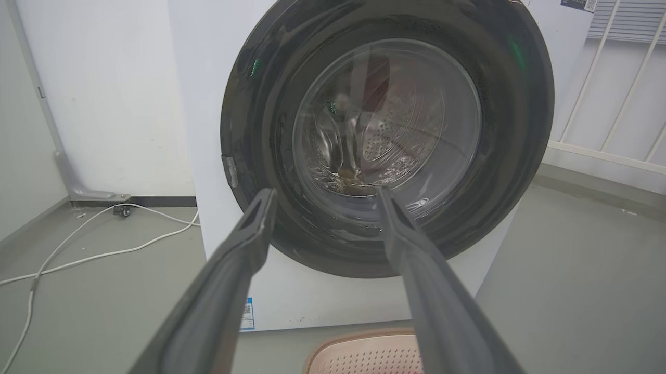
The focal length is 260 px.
Prompt: Say how far the spot at pixel 345,301 is from the spot at pixel 581,182. (in millimeters)
Response: ~1501mm.

Prompt: Order the spot at pixel 162,219 and the spot at pixel 581,182 by distance to the camera: which is closest?
Response: The spot at pixel 162,219.

Prompt: I want to know how far the spot at pixel 535,225 is from the camera. (in millimeters)
Response: ~1027mm.

Prompt: Order the spot at pixel 342,304 and the spot at pixel 139,212 by distance to the camera: which is closest?
Response: The spot at pixel 342,304.

